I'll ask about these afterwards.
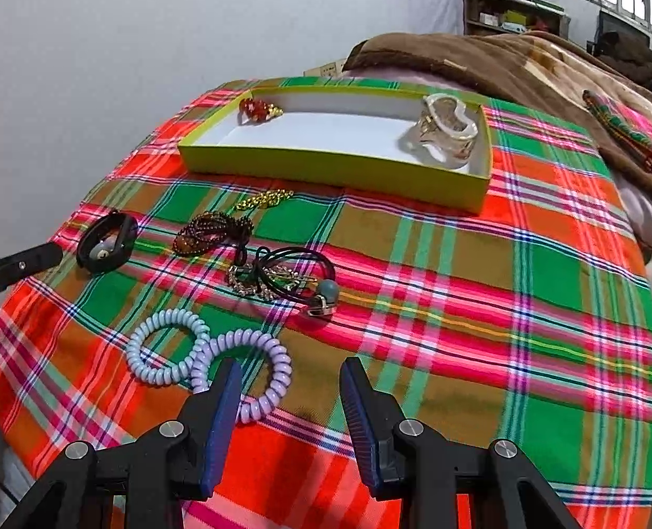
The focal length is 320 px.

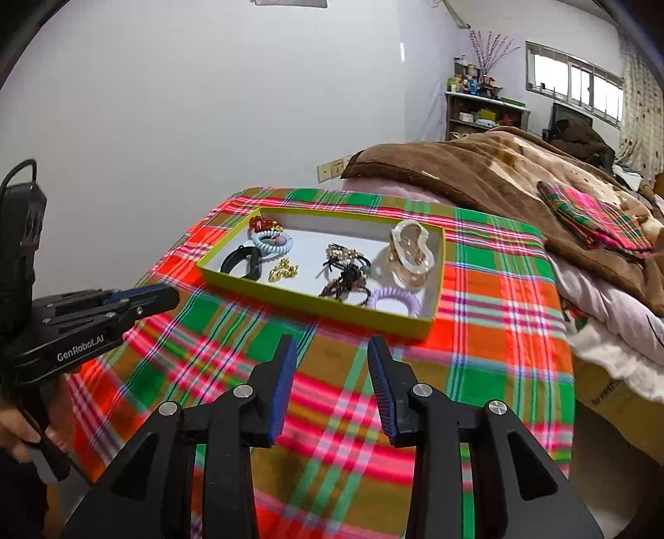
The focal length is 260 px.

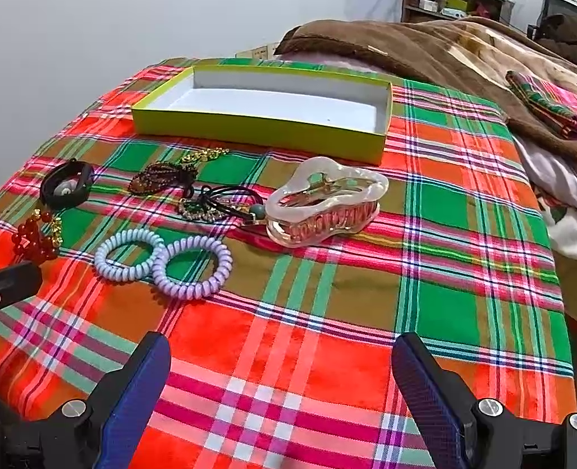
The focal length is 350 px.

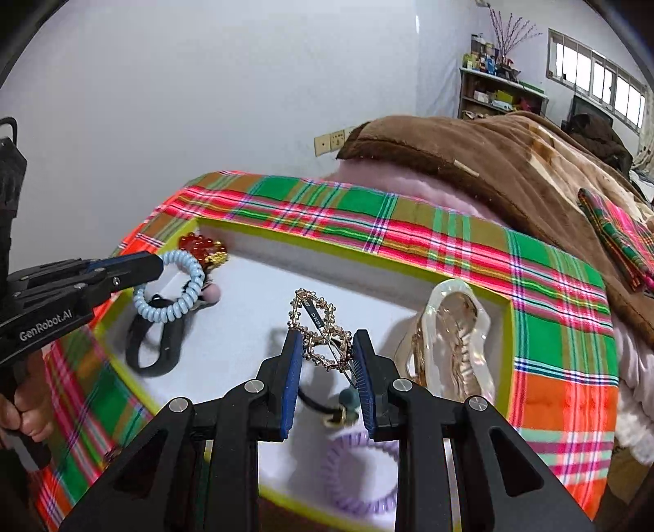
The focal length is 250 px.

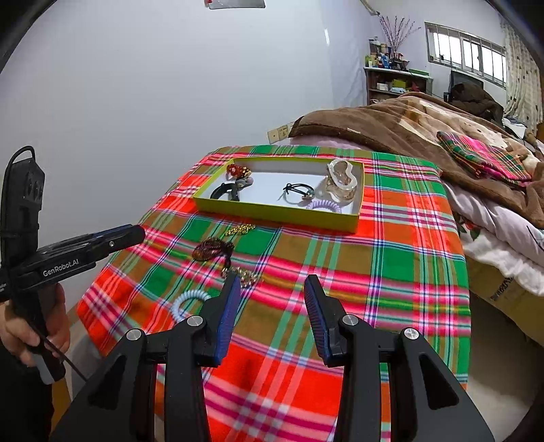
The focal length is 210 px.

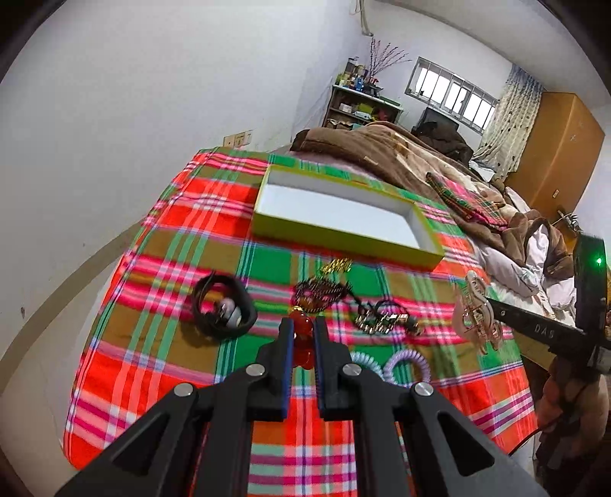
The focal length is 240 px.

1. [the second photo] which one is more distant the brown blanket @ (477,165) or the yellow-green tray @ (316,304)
the brown blanket
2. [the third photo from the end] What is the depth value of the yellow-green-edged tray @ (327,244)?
0.176 meters
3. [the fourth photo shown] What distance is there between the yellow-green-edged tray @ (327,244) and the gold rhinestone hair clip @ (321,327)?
0.067 meters
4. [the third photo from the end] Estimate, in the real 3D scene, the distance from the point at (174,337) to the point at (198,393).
0.045 meters
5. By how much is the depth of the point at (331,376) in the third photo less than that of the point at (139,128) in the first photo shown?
0.617 meters
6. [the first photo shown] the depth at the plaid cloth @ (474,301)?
0.176 meters
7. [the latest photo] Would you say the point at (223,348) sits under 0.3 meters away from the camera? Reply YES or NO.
YES
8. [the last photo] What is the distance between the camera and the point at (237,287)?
0.208 meters
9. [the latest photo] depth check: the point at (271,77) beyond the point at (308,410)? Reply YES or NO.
YES
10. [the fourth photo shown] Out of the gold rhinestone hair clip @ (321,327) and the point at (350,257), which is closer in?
the gold rhinestone hair clip @ (321,327)
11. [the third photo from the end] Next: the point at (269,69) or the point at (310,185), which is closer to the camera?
the point at (310,185)
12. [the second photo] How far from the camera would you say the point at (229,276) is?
0.264 meters
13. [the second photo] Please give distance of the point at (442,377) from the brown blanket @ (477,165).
0.567 meters
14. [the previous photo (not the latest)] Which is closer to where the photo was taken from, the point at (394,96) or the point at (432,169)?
the point at (432,169)
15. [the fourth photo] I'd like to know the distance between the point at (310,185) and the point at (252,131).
0.688 meters
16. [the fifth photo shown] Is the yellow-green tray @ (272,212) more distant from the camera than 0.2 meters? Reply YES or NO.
YES
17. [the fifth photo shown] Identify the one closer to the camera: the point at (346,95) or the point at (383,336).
the point at (383,336)
